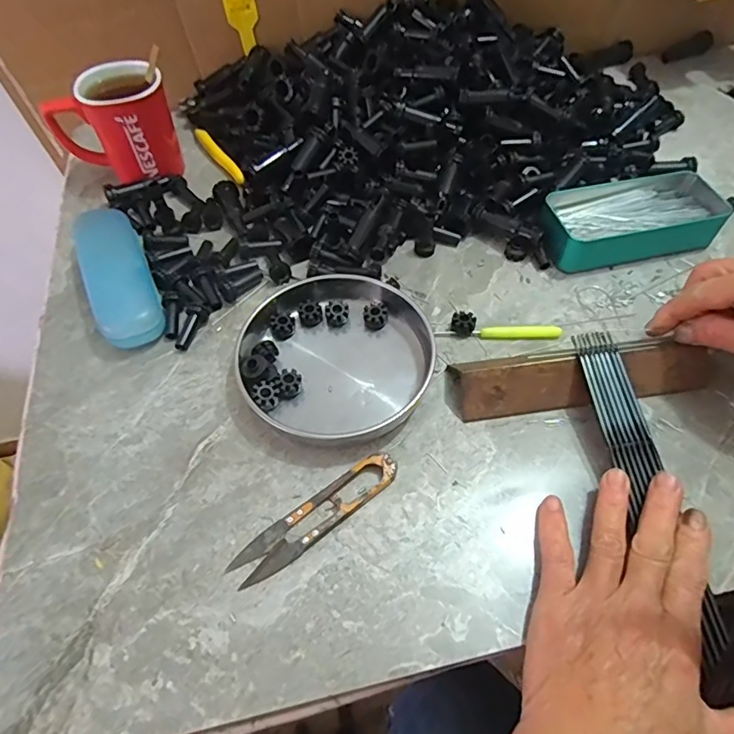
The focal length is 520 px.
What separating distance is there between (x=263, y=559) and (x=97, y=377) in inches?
7.73

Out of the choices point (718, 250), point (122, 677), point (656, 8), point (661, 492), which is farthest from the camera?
point (656, 8)

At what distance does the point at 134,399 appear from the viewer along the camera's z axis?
0.379 metres

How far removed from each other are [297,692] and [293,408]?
18.0cm

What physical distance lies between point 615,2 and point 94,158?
0.680 meters

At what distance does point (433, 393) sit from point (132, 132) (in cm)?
36.7

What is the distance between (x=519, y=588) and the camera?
304mm

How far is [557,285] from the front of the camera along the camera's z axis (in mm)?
445

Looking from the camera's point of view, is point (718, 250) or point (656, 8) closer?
point (718, 250)

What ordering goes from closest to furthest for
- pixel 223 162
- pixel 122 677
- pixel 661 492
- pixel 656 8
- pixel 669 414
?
pixel 122 677 < pixel 661 492 < pixel 669 414 < pixel 223 162 < pixel 656 8

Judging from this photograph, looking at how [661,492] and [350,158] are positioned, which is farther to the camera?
[350,158]

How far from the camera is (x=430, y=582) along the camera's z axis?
1.002 ft

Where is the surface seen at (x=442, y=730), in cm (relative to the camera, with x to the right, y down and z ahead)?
(6.3, 30.0, 42.5)

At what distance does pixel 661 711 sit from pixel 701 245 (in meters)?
0.387

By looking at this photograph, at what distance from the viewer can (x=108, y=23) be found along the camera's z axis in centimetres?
55.5

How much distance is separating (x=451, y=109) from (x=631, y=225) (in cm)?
20.5

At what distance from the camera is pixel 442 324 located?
0.417 meters

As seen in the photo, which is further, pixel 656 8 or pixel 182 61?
pixel 656 8

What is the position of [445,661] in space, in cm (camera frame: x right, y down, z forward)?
(4.3, 16.1, 28.2)

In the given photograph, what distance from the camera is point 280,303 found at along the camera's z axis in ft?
1.445

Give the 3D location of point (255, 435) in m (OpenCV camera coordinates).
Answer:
(-0.078, 0.048, 0.363)

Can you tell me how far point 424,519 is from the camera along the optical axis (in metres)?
0.327

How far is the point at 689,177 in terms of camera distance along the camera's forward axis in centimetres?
48.0
